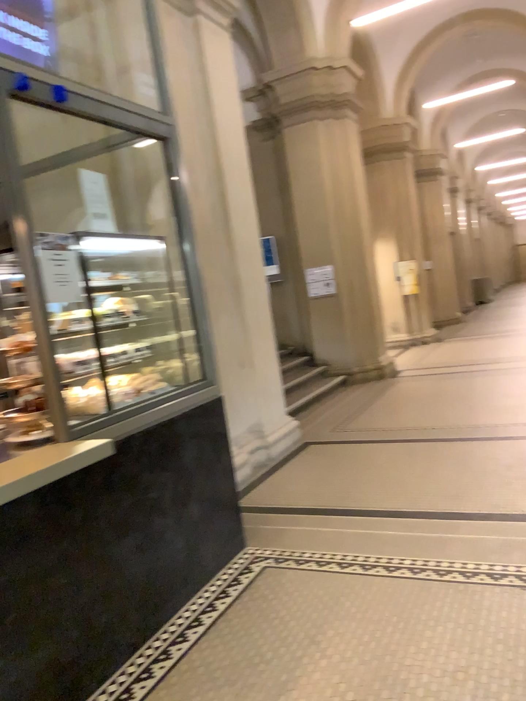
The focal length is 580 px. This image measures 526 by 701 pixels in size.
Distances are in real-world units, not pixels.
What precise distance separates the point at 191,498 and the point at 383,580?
1.05 meters

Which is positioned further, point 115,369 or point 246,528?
point 246,528

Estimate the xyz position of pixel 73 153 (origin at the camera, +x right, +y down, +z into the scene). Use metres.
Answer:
(-1.17, -1.20, 3.59)

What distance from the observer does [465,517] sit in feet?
11.2

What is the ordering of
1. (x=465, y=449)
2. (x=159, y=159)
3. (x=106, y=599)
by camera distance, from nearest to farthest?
(x=106, y=599)
(x=159, y=159)
(x=465, y=449)

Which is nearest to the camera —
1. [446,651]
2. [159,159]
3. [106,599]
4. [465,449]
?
[446,651]

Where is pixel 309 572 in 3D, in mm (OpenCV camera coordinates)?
(236, 1160, 3027)

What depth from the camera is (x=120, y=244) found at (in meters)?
2.96

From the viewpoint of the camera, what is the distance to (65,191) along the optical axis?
4016 mm

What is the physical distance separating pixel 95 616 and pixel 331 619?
3.31ft

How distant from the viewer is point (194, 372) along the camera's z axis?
3.71 metres

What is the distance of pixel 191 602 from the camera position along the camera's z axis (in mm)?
2896

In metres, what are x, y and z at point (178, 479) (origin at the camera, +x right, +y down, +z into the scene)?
(-0.44, 0.67, 3.00)

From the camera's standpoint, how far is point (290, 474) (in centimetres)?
467

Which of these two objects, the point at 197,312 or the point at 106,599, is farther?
the point at 197,312

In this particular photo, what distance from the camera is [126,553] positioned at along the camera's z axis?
2.60 m

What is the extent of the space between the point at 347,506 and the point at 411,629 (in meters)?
1.43

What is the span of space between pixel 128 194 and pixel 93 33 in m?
1.11

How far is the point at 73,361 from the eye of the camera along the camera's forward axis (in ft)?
9.33

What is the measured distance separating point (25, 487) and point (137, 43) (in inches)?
132

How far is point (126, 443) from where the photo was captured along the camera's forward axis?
2.66 metres

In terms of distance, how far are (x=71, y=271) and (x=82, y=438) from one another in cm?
73

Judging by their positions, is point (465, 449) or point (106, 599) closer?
point (106, 599)
